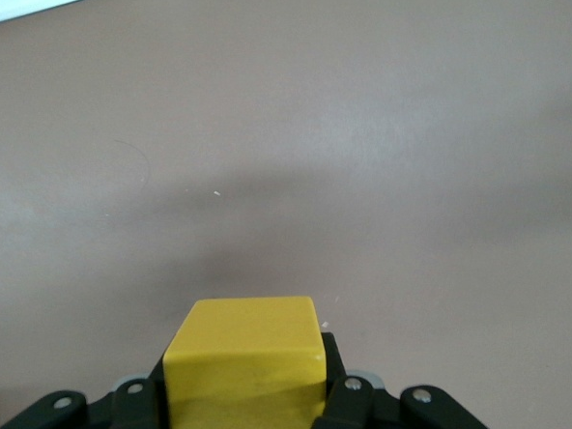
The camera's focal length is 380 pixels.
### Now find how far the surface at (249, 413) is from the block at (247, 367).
15 mm.

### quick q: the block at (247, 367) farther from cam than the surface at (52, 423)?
Yes.

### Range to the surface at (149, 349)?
399 mm.

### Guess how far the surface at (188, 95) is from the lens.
365 mm.

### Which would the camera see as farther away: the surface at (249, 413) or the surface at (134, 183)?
The surface at (134, 183).

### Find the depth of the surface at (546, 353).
374 mm.

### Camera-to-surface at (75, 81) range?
367 mm.

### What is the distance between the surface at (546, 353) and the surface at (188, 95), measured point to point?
437 mm.

